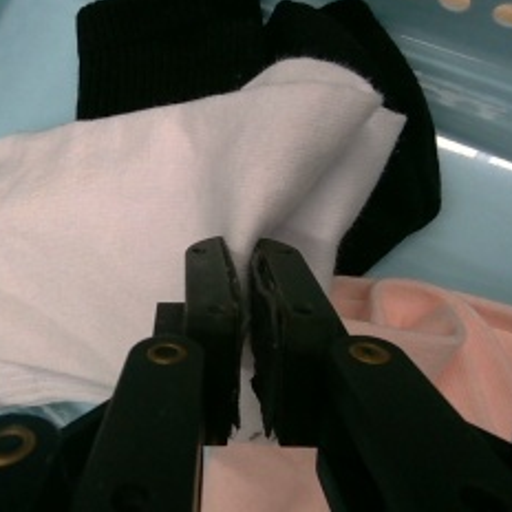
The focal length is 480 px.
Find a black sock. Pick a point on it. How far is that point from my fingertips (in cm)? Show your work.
Where the fingertips would meet: at (233, 274), depth ≈ 11.2 cm
Black sock: at (168, 36), depth ≈ 16.3 cm
Ahead = object depth - fingertip depth = 16.3 - 11.2 = 5.1 cm
Right of the fingertips ≈ -1.8 cm
Down from the fingertips ≈ -7.8 cm
Distance = sqrt(ahead^2 + right^2 + down^2) = sqrt(5.1^2 + (-1.8)^2 + (-7.8)^2) = 9.5 cm
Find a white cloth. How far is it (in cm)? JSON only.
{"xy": [84, 201], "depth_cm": 12.2}
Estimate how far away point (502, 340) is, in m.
0.13
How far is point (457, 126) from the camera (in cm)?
14.5
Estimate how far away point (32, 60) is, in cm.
20.6
